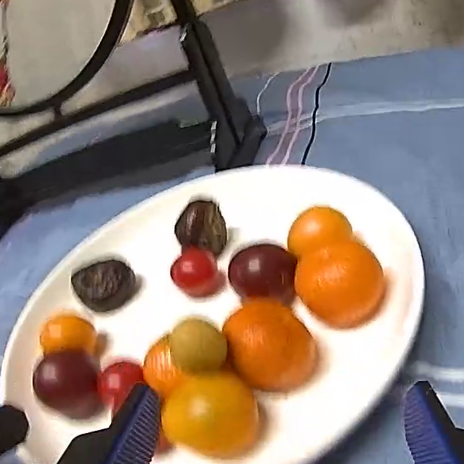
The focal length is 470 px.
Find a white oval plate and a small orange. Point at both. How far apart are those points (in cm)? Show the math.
White oval plate: at (262, 202), depth ≈ 33.0 cm
Small orange: at (320, 225), depth ≈ 25.9 cm
Difference across the image ≈ 4.3 cm
Depth difference = 33.0 - 25.9 = 7.1 cm
Distance = √(difference across the image² + depth difference²) = √(4.3² + 7.1²) = 8.3 cm
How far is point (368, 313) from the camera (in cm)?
23.0
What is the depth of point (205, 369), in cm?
19.3
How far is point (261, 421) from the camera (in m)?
0.210
